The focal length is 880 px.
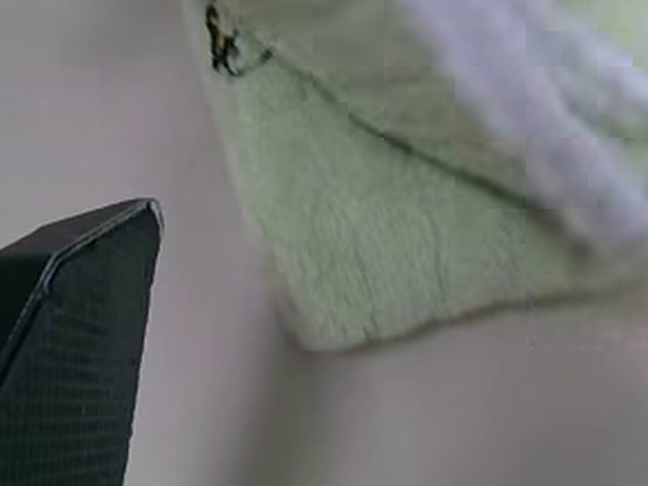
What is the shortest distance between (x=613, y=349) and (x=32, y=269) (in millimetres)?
105

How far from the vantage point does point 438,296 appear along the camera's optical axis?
14.4 cm

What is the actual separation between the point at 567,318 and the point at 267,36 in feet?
0.23

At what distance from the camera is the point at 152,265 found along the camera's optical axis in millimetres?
102

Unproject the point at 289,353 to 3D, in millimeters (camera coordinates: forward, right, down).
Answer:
(143, -5, 18)

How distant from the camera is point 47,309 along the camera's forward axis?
0.237 ft

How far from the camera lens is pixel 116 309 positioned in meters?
0.09

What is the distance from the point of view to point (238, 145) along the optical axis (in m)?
0.15

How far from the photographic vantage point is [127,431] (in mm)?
93

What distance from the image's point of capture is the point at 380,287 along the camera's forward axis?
5.63 inches

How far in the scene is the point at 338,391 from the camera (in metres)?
0.14

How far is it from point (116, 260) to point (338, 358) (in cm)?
6.1

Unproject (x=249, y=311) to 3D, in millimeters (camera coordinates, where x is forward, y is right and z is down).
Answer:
(144, -12, 11)

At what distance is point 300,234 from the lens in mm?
145

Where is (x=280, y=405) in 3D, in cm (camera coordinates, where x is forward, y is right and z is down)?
(13.9, -0.7, 2.5)
